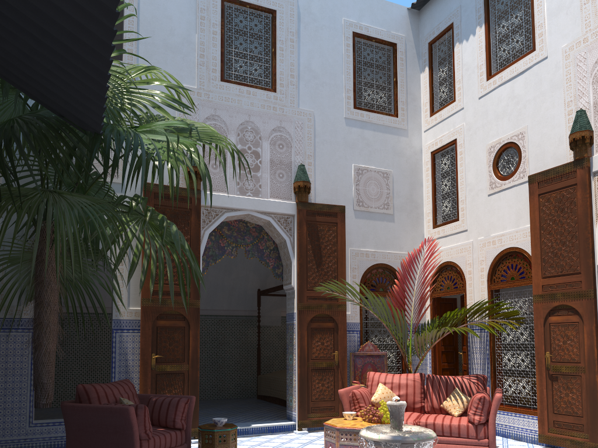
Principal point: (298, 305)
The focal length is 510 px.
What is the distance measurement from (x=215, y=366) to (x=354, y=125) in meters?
4.17

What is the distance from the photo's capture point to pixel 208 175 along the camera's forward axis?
3.95 metres

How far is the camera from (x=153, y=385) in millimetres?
4880

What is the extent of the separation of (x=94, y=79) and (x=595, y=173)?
13.0 ft

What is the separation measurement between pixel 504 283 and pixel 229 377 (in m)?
4.53

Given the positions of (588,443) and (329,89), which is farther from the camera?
(329,89)

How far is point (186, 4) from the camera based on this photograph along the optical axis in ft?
17.7

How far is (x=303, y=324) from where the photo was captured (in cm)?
559

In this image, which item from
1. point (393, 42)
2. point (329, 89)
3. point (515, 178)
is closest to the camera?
point (515, 178)

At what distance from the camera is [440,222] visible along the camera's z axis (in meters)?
6.34

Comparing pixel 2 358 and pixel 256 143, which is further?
pixel 256 143

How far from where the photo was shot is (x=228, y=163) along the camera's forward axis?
214 inches

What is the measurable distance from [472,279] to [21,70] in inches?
180

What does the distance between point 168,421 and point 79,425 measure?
0.63 meters

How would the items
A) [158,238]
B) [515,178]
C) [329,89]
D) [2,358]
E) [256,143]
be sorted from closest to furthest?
[158,238] < [2,358] < [515,178] < [256,143] < [329,89]

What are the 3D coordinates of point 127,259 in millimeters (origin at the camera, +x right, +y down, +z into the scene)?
(-1667, -435, 4959)

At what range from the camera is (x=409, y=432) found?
263 centimetres

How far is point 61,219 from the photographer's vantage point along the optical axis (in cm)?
267

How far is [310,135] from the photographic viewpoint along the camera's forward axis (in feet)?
19.3

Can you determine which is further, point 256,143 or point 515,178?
point 256,143

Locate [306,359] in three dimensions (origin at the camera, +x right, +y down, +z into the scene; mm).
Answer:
(86, 598, 5565)

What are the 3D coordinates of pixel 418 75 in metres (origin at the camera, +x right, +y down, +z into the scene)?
(1.54, -2.95, 6.58)

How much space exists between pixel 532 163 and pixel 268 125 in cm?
276
